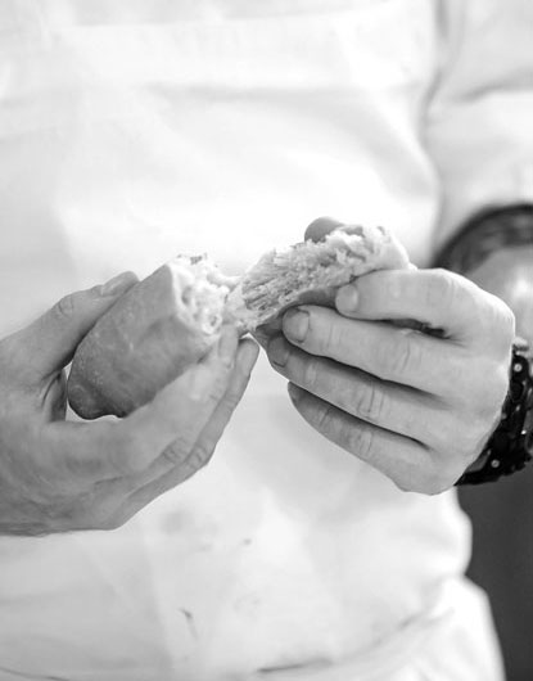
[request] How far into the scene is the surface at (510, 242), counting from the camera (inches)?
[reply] 26.9 in or so.
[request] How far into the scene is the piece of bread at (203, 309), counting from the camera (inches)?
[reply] 20.2 in or so.
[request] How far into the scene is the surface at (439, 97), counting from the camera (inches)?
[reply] 27.6 in or so.
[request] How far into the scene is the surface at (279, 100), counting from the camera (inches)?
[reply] 24.4 in or so.
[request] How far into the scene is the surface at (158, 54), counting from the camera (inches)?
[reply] 23.2 in or so.
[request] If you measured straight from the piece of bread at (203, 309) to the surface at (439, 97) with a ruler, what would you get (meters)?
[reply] I get 0.243 m.
